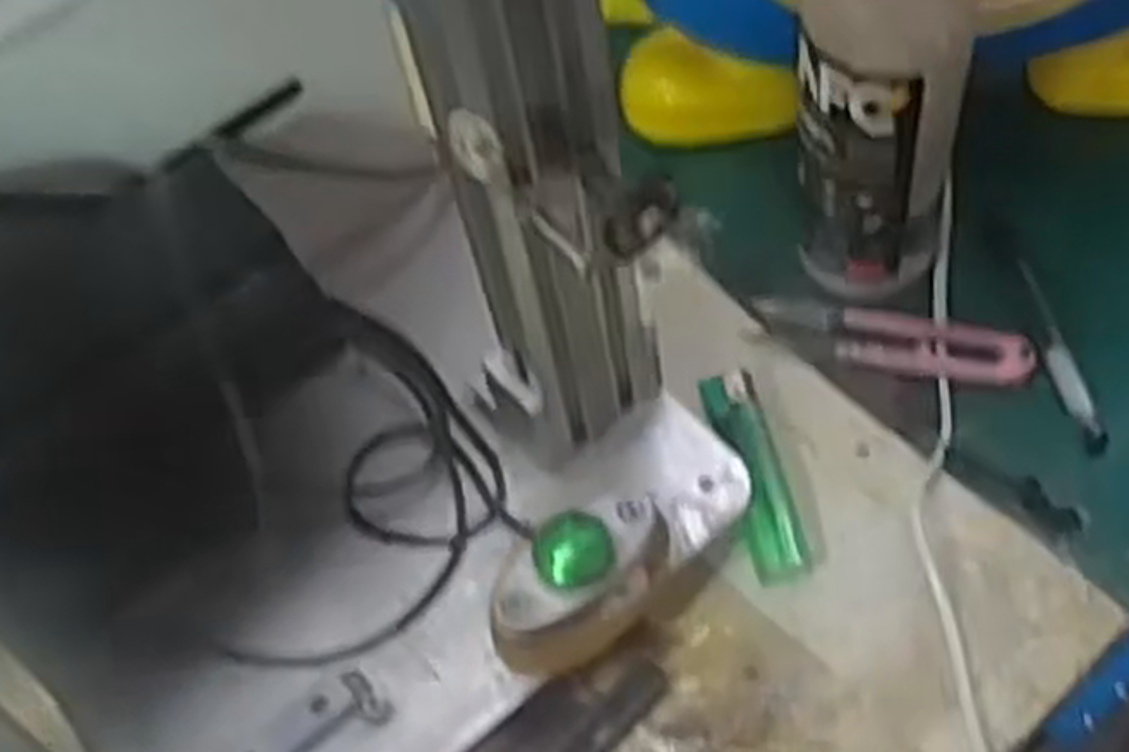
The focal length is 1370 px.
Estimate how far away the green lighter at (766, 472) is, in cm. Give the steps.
Edges: (724, 374), (791, 582)
Real size ~ 7.4 cm
Size in the image = sqrt((791 - 724)**2 + (582 - 374)**2) = 219 px
Distance = focal length * real size / size in the image = 1370 * 7.4 / 219 = 46.3 cm
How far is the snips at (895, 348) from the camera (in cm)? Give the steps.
Edges: (754, 316), (1041, 363)
Real size ~ 10.4 cm
Size in the image = sqrt((1041 - 754)**2 + (363 - 316)**2) = 291 px
Distance = focal length * real size / size in the image = 1370 * 10.4 / 291 = 49.0 cm
